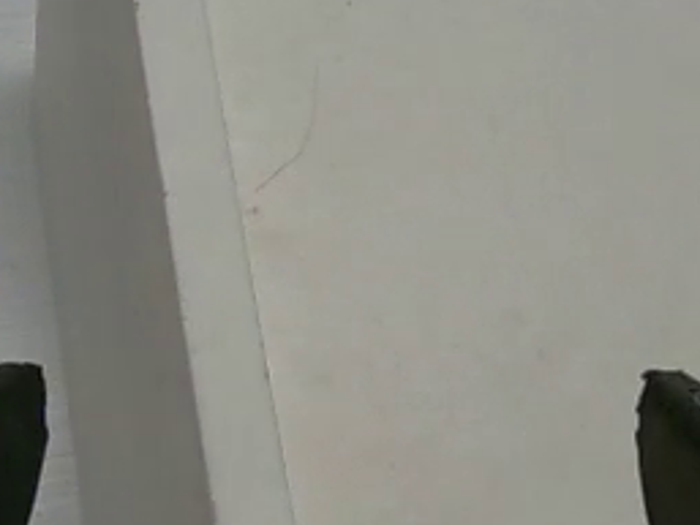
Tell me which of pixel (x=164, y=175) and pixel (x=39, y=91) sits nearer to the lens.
pixel (x=164, y=175)

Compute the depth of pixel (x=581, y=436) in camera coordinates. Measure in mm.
244 millimeters

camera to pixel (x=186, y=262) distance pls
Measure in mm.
192 millimeters

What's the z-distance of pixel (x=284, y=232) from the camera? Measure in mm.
237 millimeters

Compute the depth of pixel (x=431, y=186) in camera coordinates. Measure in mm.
251 millimeters

